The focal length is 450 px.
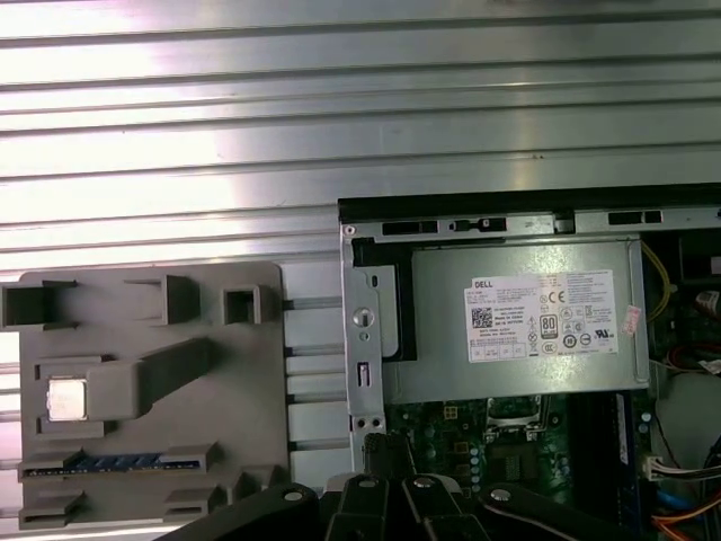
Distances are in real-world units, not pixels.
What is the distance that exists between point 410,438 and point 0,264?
0.38 meters

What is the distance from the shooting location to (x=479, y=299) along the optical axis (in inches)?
8.83

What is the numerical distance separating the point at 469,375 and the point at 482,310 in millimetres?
34

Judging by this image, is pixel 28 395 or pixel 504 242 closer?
pixel 504 242

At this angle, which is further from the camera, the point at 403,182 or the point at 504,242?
the point at 403,182

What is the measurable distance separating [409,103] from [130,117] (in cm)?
24.3

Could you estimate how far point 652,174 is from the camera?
392mm

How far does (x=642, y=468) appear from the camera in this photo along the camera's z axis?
0.34 m

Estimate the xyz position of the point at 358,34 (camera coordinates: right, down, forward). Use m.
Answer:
(-0.002, -0.213, 0.390)

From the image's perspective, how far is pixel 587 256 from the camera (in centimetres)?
22.6

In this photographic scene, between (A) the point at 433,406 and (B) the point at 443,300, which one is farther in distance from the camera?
(A) the point at 433,406

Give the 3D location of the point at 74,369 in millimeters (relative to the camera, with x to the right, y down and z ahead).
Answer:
(-233, 76, 359)

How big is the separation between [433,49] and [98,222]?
328mm

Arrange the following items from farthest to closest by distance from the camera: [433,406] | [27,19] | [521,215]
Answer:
[27,19]
[433,406]
[521,215]

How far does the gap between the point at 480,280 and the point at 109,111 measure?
35.2 cm

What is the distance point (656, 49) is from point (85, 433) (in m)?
0.59

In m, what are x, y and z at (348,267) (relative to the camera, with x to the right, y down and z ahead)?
(-0.006, -0.004, 0.211)

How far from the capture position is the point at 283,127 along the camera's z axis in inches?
15.20

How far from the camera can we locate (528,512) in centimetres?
9.6

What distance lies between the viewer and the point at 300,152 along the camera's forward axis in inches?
15.18

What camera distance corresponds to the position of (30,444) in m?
0.36

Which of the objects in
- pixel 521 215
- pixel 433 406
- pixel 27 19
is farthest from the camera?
pixel 27 19

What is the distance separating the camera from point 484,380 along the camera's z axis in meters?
0.22
